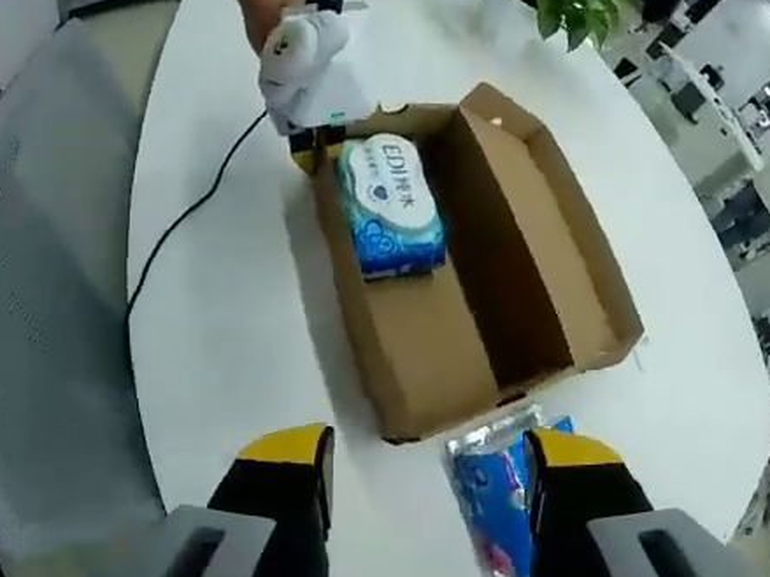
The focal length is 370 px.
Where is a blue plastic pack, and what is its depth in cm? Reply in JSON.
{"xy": [392, 214], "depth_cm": 31.2}
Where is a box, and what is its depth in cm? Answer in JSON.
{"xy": [527, 306], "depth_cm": 32.2}
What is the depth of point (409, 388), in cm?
31.4
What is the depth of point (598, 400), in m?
0.385
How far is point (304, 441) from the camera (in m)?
0.095
